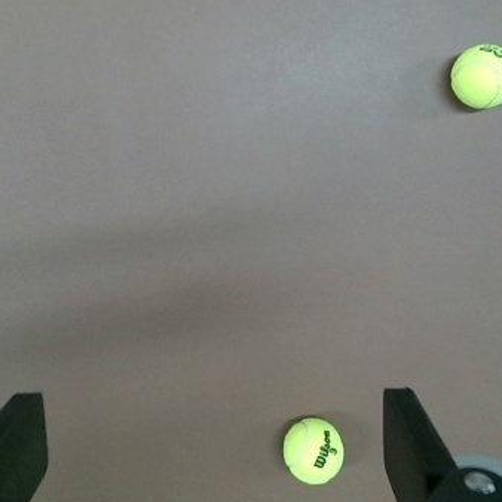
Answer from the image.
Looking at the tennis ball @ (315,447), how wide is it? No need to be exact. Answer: ~7 cm
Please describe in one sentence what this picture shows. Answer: The picture shows two yellow-green tennis balls on a plain greyish-brown surface, with the black fingers of a gripper visible at the lower edges.
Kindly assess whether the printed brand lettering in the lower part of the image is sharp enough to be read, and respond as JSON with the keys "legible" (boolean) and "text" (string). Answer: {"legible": true, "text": "Wilson"}
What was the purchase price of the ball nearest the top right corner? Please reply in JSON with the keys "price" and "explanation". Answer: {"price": null, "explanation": "The purchase price cannot be determined from a photograph."}
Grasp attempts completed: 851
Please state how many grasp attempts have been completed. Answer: A total of 851 grasp attempts have been completed.
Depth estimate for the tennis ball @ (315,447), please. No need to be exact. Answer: ~63 cm
